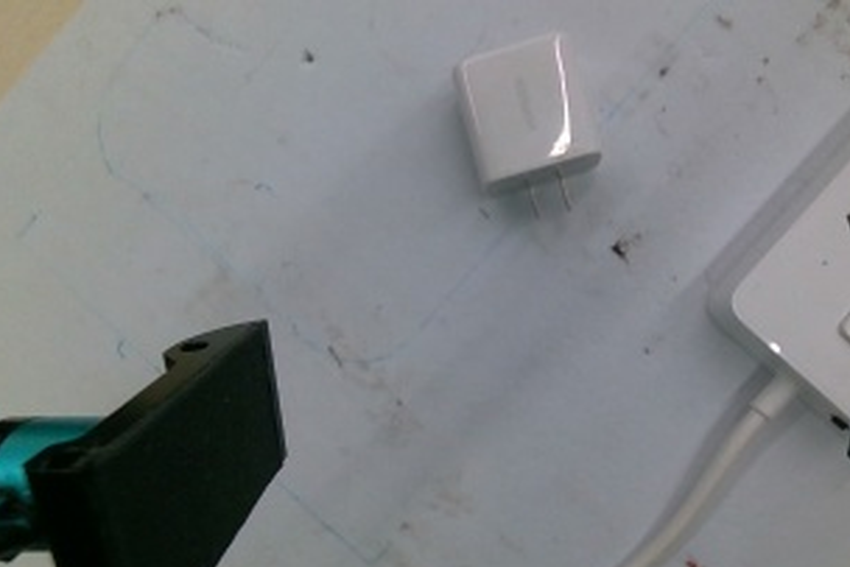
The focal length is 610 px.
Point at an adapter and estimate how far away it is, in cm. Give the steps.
Pixel: (527, 115)
Edges: (508, 48), (545, 180)
Size in pixels = √((545 − 508)² + (180 − 48)²) = 137 px
Physical size ≈ 5.0 cm
Depth = focal length × physical size ÷ size in pixels = 610 × 5.0 ÷ 137 = 22.3 cm
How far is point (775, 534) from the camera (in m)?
0.245
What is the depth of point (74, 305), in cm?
26.0
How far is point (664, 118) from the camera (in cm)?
24.9
